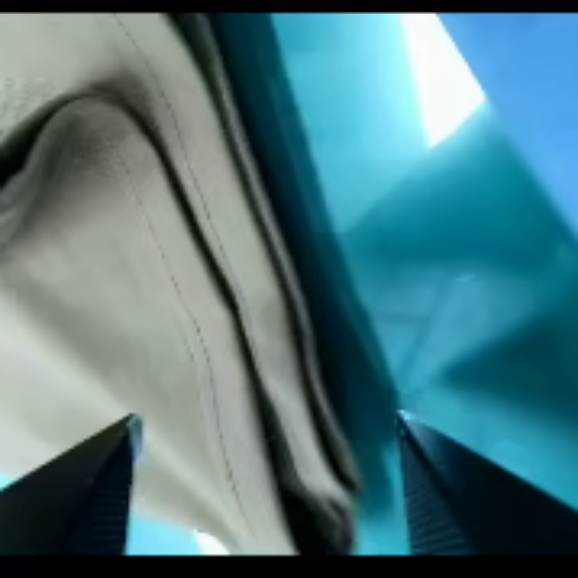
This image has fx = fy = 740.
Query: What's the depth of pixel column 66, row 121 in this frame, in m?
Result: 0.169
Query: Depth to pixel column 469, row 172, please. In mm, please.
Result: 142
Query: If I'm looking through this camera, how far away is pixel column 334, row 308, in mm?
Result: 175
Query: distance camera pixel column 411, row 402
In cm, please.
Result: 17.7
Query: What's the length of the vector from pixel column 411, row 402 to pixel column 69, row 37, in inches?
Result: 4.5
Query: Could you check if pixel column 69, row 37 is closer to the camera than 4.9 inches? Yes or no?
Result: No
